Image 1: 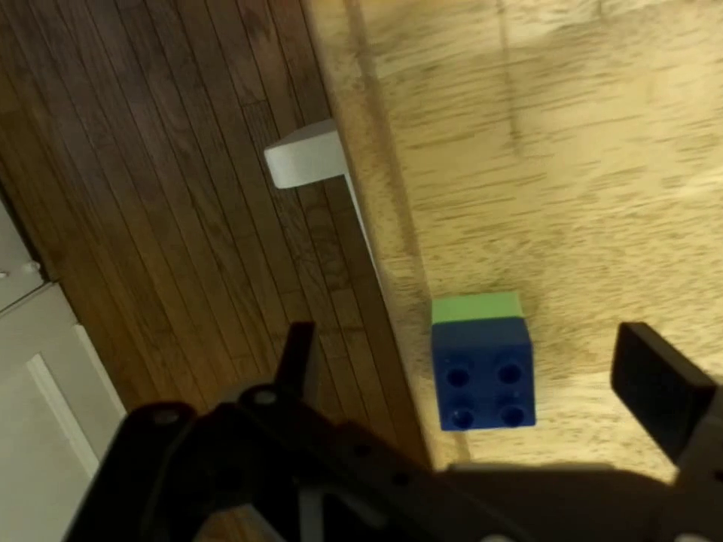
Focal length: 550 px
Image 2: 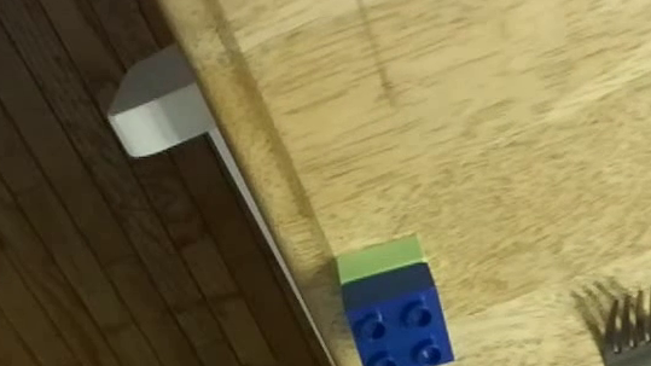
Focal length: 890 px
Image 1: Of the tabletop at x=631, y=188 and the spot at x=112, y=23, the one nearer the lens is the tabletop at x=631, y=188.
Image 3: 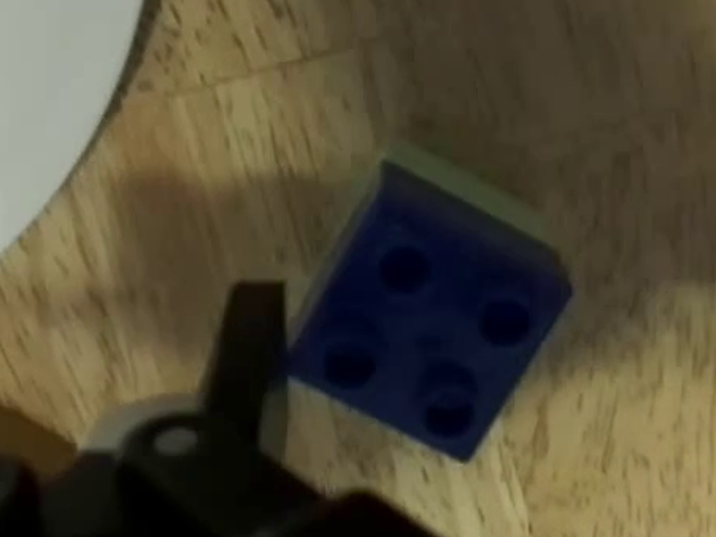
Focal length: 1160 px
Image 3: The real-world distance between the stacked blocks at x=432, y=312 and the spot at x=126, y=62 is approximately 74 millimetres.
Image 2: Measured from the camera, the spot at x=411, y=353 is 299 millimetres away.
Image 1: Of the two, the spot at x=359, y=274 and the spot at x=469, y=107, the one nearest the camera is the spot at x=469, y=107.
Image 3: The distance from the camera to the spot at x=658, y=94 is 197 millimetres.
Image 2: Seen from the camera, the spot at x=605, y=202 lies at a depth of 329 millimetres.
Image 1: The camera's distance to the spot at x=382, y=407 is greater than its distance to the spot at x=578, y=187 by 1200 millimetres.
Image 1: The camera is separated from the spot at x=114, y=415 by 1472 millimetres.
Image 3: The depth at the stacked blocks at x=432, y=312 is 170 millimetres.
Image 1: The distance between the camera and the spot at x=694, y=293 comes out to 200 millimetres.
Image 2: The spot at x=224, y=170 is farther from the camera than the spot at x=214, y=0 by 1042 millimetres.
